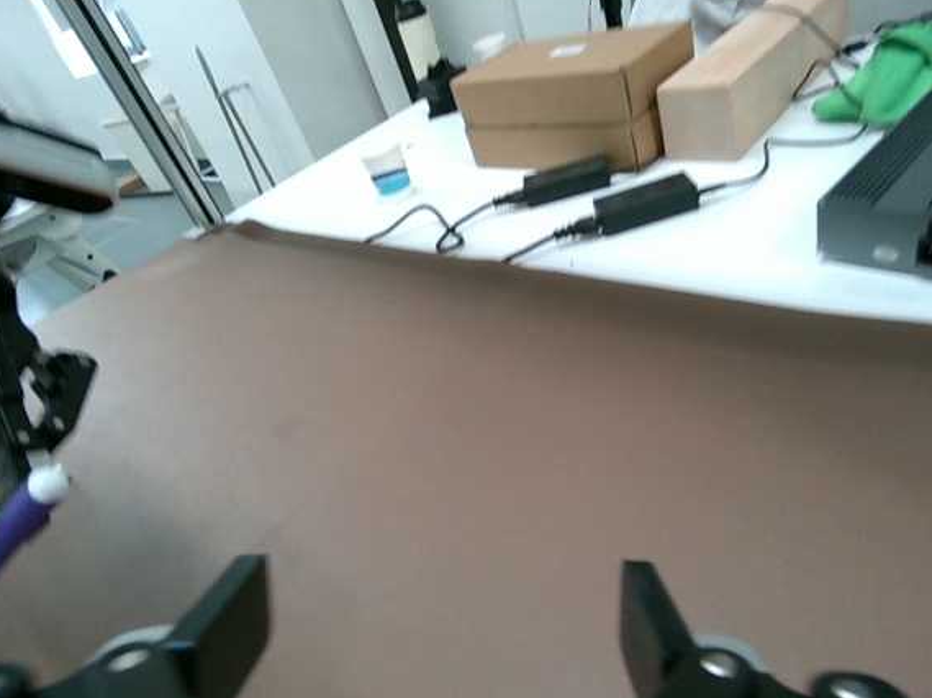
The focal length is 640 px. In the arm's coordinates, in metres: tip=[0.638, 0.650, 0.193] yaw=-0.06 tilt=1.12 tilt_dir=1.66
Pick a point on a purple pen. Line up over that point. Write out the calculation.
Purple pen: pixel (27, 510)
Spot straight below the gripper: below the picture
Offset right in the picture: about -0.230 m
Offset up in the picture: about 0.107 m
Picture right, in the arm's axes = (cos(yaw), sin(yaw)) = (cos(-0.06), sin(-0.06)) = (0.998, -0.060)
Picture up, in the arm's axes = (-sin(yaw), cos(yaw)) = (0.060, 0.998)
Move = offset right * picture right + offset up * picture up = -0.230 * (0.998, -0.060) + 0.107 * (0.060, 0.998) = (-0.223, 0.121) m
Target = tip + move = (0.638, 0.650) + (-0.223, 0.121) = (0.415, 0.771) m
Length of the move = sqrt((-0.223)^2 + 0.121^2) = 0.254 m
Lined up before moving (within 0.02 m)? 0.254 >= 0.02, so no
